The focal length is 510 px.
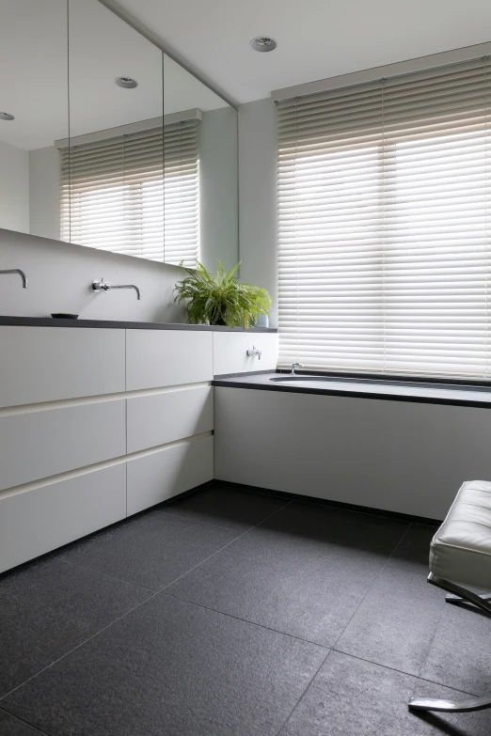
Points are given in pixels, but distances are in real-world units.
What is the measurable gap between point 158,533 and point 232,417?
83 cm

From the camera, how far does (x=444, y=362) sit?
3.16 metres

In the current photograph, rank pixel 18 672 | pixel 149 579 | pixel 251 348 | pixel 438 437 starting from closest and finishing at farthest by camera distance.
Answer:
pixel 18 672 < pixel 149 579 < pixel 438 437 < pixel 251 348

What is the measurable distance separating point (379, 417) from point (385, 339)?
3.35 feet

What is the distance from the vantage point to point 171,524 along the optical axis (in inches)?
94.2

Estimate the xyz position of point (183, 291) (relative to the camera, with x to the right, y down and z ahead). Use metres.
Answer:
(-0.40, -0.50, 3.36)

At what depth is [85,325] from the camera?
2109 millimetres

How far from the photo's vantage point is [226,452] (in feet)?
9.64

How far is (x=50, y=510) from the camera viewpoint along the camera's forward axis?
1993mm

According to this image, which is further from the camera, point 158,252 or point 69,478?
point 158,252

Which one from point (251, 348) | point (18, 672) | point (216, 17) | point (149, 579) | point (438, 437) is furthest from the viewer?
point (251, 348)

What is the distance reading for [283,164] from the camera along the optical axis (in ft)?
12.0

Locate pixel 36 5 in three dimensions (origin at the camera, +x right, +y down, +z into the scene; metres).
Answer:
(-0.94, -1.62, 2.30)

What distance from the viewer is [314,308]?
3.60 m

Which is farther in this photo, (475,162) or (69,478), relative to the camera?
(475,162)

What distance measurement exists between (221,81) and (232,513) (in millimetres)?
2827

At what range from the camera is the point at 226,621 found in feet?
5.23

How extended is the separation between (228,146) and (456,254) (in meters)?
1.80

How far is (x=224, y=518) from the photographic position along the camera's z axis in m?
2.49

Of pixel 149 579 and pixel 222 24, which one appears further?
pixel 222 24

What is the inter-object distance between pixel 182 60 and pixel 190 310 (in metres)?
1.57

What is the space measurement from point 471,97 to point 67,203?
2.39 m

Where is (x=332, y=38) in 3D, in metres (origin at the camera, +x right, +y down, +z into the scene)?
(0.50, -1.91, 2.96)
